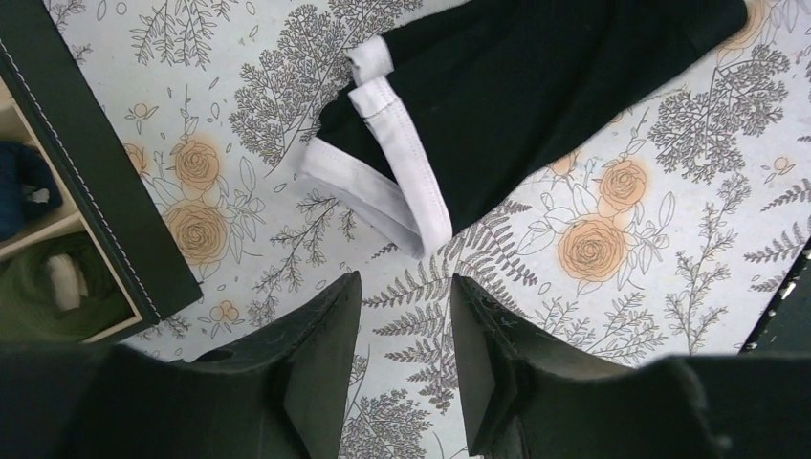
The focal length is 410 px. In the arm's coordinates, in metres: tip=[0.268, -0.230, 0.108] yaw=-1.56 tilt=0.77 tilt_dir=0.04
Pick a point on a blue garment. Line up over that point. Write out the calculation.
Blue garment: at (29, 191)
Where the gripper would land: (407, 249)
Error right in the image ≈ -0.198 m
Error up in the image ≈ 0.032 m
Image right, in the arm's axes = (cos(yaw), sin(yaw)) = (cos(-1.56), sin(-1.56)) = (0.011, -1.000)
Image up, in the arm's axes = (-sin(yaw), cos(yaw)) = (1.000, 0.011)
Move = error right * image right + error up * image up = -0.198 * (0.011, -1.000) + 0.032 * (1.000, 0.011) = (0.030, 0.198) m
New position = tip + move = (0.268, -0.230) + (0.030, 0.198) = (0.298, -0.032) m
Length of the move = sqrt(0.030^2 + 0.198^2) = 0.200 m
Already lined up (within 0.02 m)? 0.200 >= 0.02, so no
